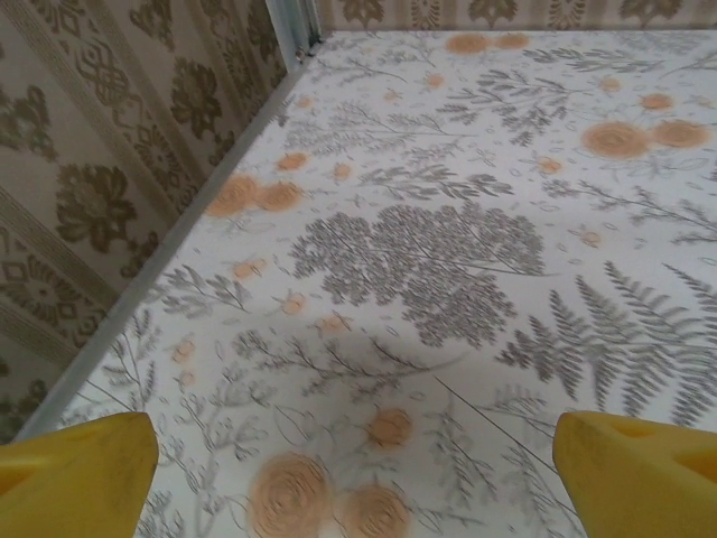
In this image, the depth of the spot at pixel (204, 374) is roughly 24.6 centimeters.
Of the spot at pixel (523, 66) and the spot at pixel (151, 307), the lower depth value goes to the spot at pixel (151, 307).
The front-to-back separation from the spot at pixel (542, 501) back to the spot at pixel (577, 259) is 6.8 centimeters.
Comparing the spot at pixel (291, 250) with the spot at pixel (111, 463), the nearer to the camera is the spot at pixel (111, 463).
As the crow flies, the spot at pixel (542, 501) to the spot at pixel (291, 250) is 19.8 centimeters.
